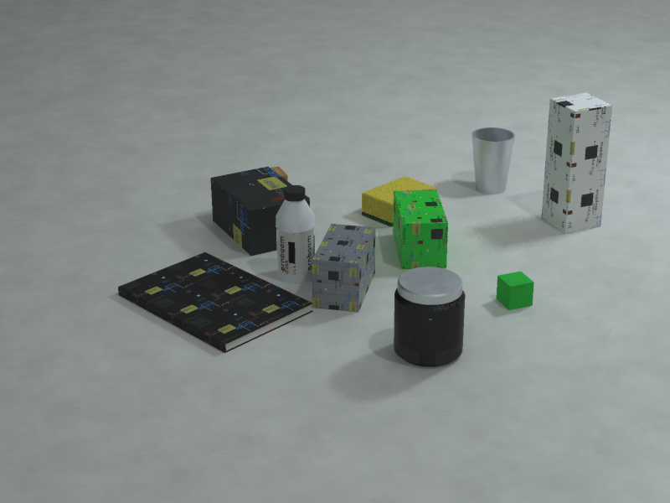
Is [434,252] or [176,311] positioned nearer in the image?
[176,311]

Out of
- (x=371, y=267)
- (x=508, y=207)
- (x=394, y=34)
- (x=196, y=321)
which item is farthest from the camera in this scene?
(x=394, y=34)

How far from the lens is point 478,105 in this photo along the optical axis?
2492 mm

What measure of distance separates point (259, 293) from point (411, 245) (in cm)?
24.2

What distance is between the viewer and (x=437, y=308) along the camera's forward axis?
1.530 meters

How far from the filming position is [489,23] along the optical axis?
10.021 ft

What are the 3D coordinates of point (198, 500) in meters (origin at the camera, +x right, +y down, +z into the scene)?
(-0.147, 0.267, 1.323)

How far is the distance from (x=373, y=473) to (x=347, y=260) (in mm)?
392

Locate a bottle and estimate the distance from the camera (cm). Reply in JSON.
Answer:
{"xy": [295, 237], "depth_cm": 174.9}

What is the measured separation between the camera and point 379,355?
1.596m

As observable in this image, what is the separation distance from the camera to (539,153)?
224.5 centimetres

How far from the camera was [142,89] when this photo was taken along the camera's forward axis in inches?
102.28

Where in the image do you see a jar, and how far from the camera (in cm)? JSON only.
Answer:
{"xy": [429, 316], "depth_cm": 153.2}

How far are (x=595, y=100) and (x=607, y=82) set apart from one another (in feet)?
2.502

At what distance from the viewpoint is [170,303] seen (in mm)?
1700

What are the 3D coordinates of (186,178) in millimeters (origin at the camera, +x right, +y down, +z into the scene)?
(-258, -126, 2146)

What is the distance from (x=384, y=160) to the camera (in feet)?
7.281

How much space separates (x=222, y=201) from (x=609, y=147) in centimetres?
77.0

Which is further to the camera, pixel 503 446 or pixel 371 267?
pixel 371 267
